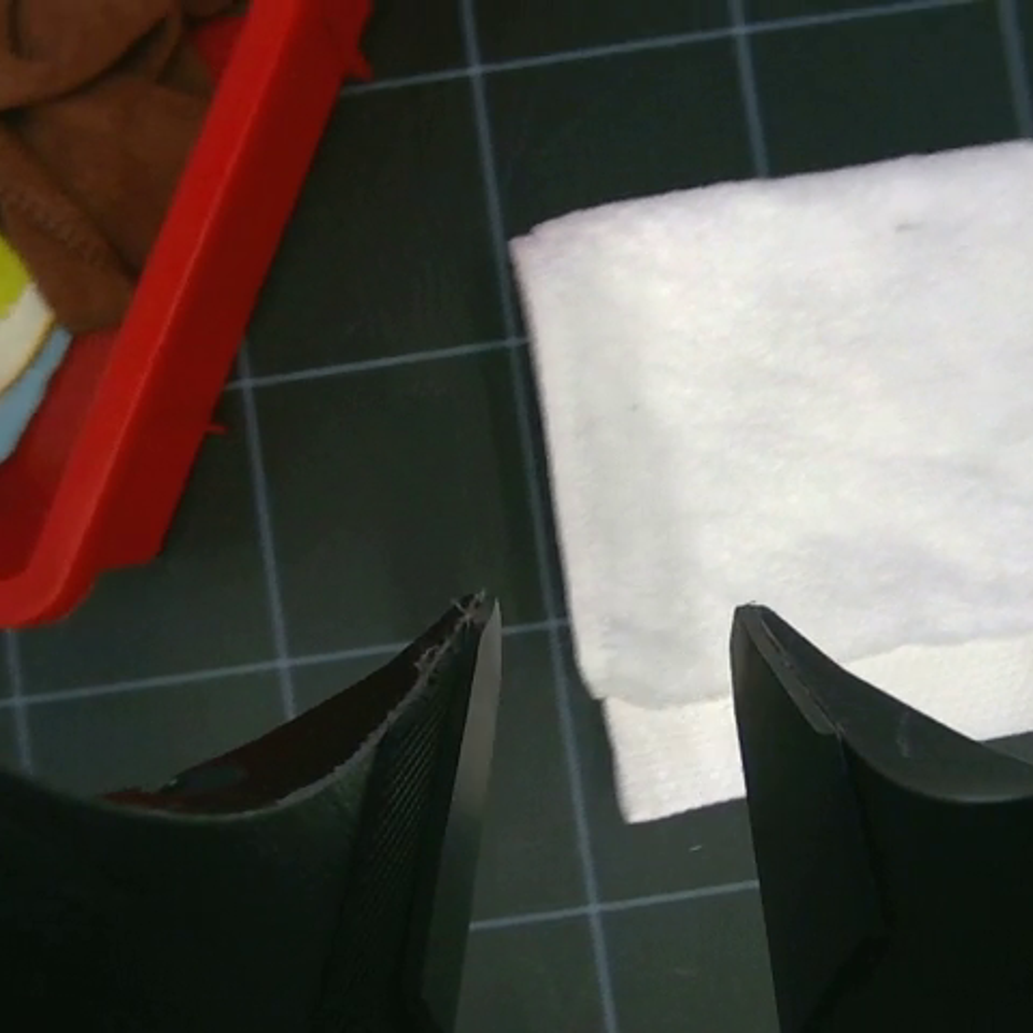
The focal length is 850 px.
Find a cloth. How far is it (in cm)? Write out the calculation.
Location: (930, 407)
Opposite edges: (913, 158), (1004, 732)
Size in pixels = √((1004 - 913)² + (732 - 158)²) = 581 px
Physical size ≈ 20.9 cm
Depth = focal length · physical size / size in pixels = 850 · 20.9 / 581 = 30.6 cm
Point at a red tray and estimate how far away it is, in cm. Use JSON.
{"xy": [80, 504], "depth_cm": 24.3}
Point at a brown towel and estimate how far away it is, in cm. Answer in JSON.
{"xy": [76, 97], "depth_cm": 27.8}
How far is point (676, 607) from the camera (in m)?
0.278
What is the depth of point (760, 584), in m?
0.283
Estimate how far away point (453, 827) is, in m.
0.107
